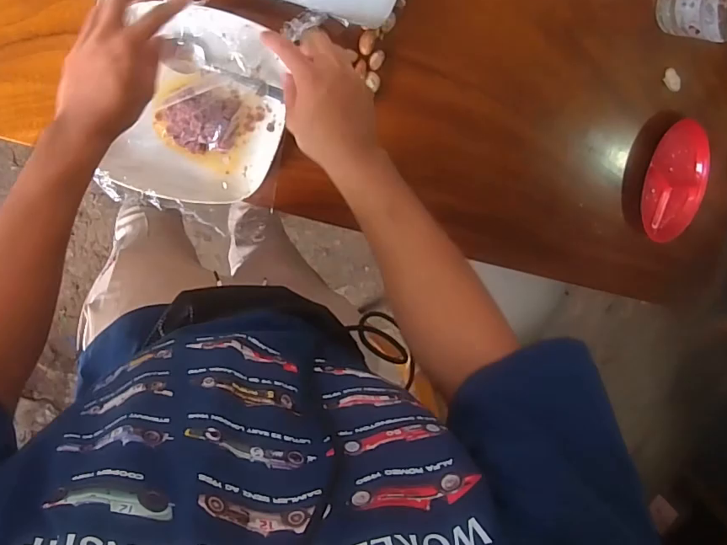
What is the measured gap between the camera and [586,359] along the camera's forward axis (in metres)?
0.415

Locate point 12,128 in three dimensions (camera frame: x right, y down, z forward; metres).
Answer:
(-0.412, -0.163, 0.495)

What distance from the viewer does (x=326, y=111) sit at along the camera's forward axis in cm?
47.1

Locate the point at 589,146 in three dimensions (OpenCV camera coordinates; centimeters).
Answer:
(40.4, -19.5, 82.6)

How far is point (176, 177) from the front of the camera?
22.93 inches

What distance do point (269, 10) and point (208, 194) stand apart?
0.773ft

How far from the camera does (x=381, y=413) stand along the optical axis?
0.355 meters

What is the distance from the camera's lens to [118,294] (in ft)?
2.004

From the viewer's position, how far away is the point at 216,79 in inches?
21.62

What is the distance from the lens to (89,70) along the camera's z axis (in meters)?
0.367

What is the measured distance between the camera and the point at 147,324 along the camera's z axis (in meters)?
0.536

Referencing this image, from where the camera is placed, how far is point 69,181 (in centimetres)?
36.6

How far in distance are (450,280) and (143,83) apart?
322 mm

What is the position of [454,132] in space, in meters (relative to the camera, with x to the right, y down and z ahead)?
(0.133, -0.190, 0.707)
